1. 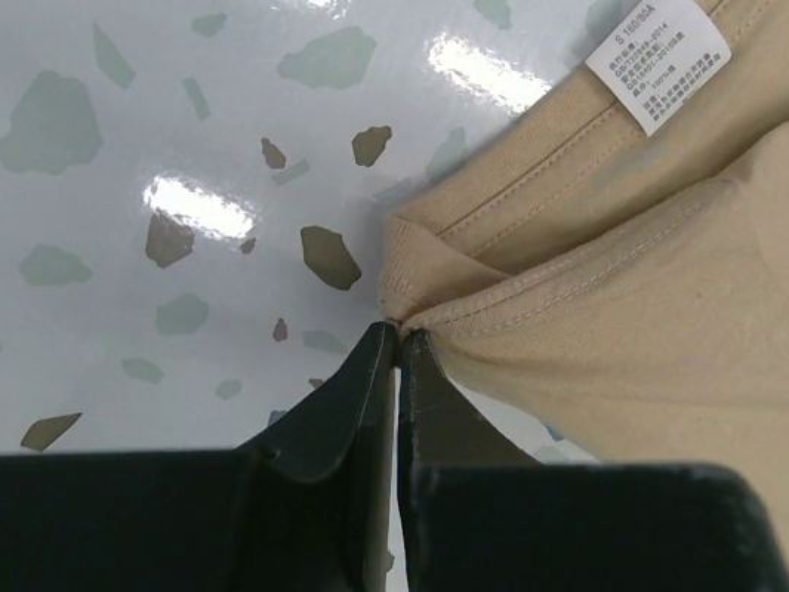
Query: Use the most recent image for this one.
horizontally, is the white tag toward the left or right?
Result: right
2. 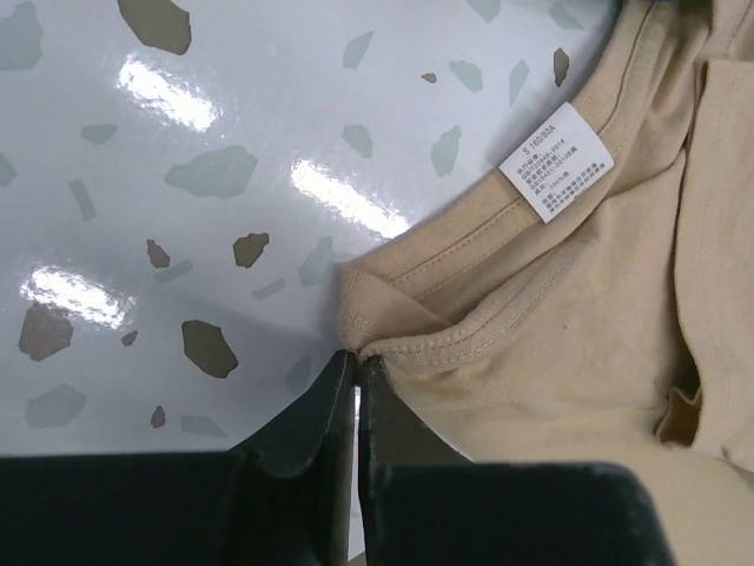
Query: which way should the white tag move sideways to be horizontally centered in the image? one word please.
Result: left
